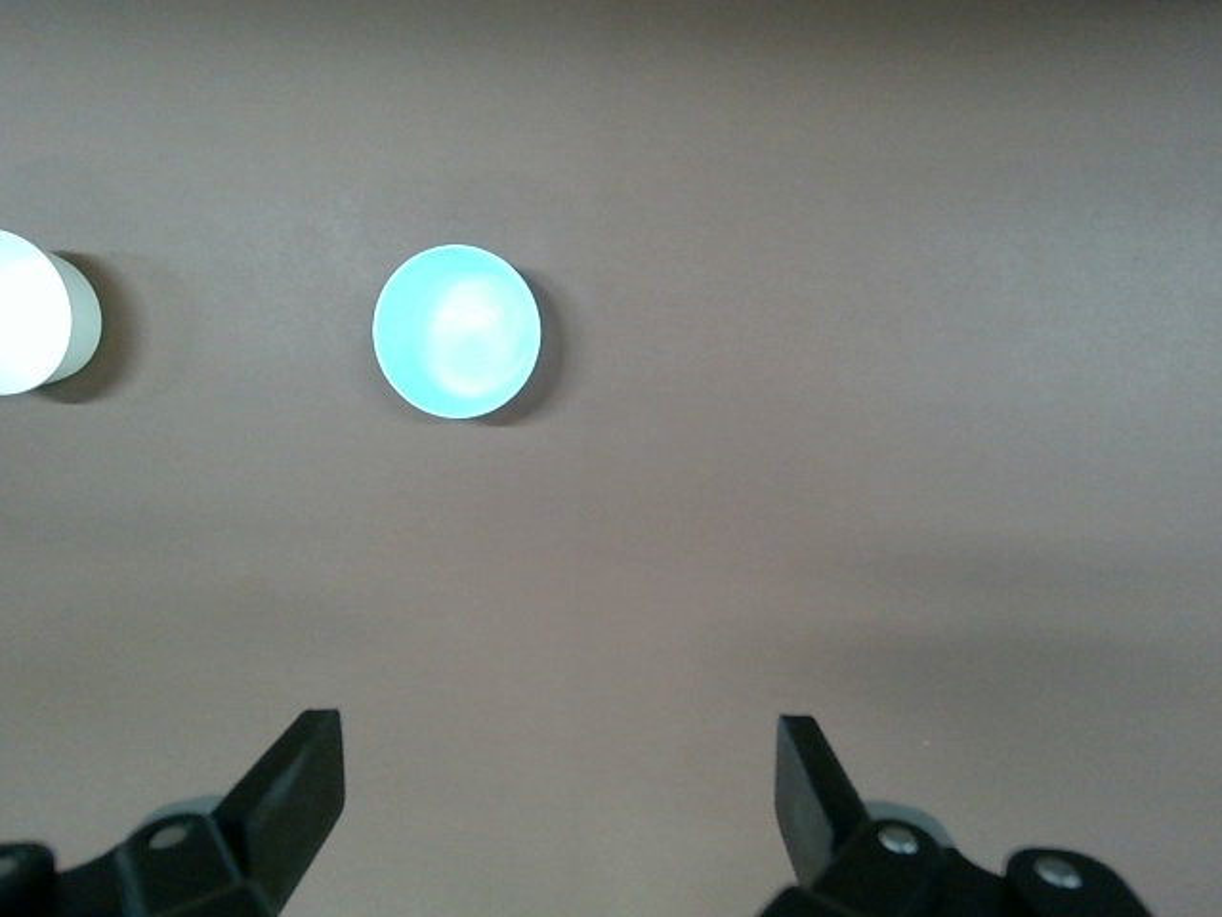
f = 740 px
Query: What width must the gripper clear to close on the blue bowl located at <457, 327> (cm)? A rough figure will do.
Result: 12 centimetres
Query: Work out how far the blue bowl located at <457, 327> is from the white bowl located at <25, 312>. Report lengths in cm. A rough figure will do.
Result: 32 centimetres
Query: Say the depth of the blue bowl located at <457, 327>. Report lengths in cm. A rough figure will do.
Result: 56 centimetres
